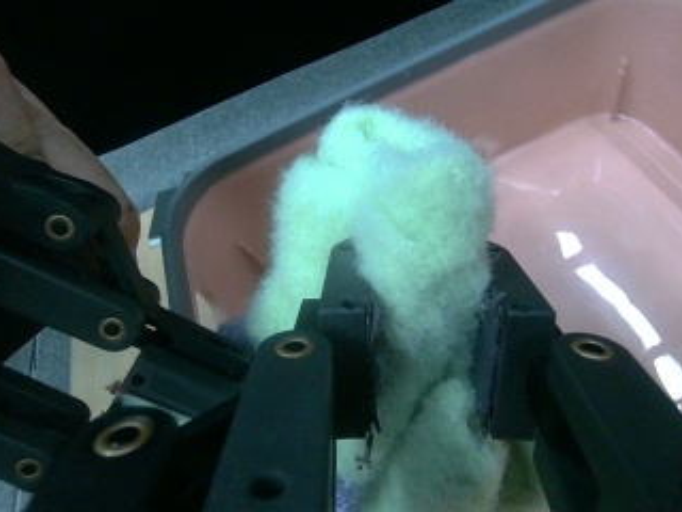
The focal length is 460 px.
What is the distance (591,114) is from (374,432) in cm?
26.4

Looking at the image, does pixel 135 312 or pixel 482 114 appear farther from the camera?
pixel 482 114

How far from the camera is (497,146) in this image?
27.0 centimetres

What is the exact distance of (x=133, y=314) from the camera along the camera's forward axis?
10.1cm

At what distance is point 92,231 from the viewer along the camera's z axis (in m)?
0.09

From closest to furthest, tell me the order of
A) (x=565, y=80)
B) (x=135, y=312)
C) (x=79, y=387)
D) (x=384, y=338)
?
(x=384, y=338) < (x=135, y=312) < (x=565, y=80) < (x=79, y=387)

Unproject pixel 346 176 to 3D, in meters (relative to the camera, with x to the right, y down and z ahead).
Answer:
(0.001, -0.016, 0.092)

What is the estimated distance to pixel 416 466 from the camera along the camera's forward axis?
0.260ft

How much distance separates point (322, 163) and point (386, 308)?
0.109 feet

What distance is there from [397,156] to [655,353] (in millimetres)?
185

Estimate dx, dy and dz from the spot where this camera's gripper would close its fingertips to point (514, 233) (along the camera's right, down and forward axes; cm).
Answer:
(8.0, -1.9, 13.9)

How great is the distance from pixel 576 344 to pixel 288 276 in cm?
5.6

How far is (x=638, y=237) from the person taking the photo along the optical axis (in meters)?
0.23

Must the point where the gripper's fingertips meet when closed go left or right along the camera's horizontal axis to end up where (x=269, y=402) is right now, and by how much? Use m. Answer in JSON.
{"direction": "left", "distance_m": 0.025}

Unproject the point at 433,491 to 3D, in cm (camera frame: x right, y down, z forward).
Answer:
(1.6, 4.0, 7.7)

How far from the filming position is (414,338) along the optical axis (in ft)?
0.26

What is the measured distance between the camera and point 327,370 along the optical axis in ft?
0.21

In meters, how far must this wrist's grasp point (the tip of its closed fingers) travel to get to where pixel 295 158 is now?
0.14

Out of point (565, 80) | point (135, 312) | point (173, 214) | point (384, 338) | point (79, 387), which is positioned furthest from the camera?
point (79, 387)

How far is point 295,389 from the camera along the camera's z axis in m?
0.06

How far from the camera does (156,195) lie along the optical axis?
1.208 feet

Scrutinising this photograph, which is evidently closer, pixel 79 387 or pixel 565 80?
pixel 565 80

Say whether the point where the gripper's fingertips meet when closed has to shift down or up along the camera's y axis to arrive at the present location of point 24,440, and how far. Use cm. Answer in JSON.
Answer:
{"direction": "down", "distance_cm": 3.5}

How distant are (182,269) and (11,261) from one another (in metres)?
0.12

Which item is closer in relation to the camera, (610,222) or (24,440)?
(24,440)

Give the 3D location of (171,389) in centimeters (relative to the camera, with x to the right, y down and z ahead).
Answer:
(-3.1, 2.4, 8.6)

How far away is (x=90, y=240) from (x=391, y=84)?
0.555ft
